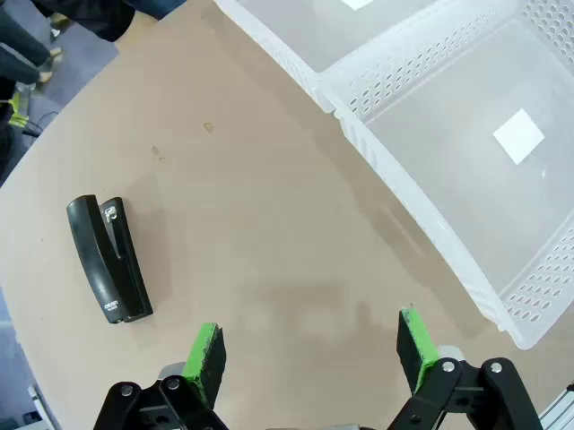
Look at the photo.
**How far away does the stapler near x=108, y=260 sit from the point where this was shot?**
About 24 cm from the camera.

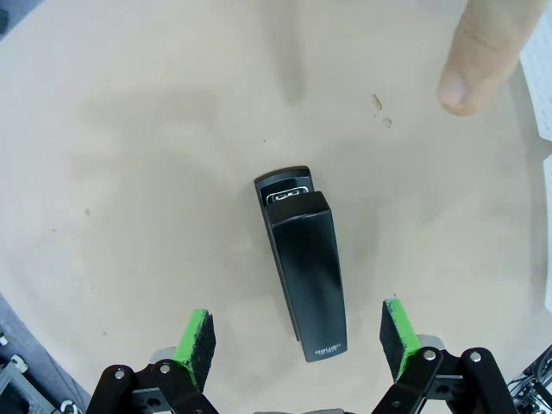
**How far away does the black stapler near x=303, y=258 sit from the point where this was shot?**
About 14 cm from the camera.

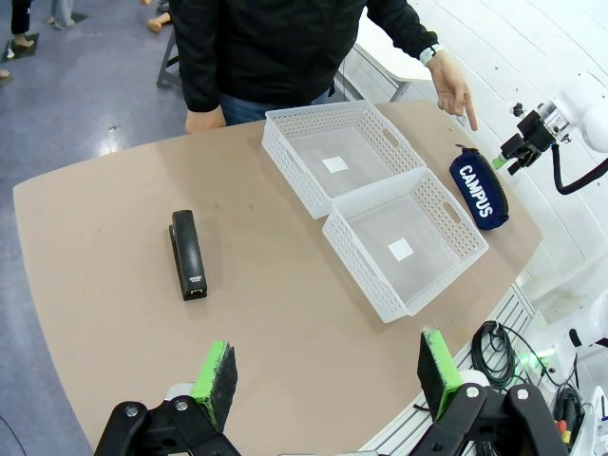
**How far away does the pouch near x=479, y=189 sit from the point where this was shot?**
About 76 cm from the camera.

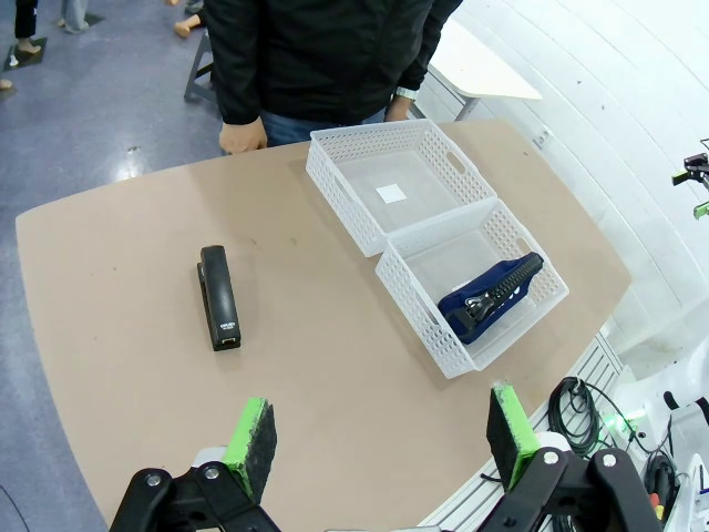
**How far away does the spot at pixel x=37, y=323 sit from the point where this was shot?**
About 36 cm from the camera.

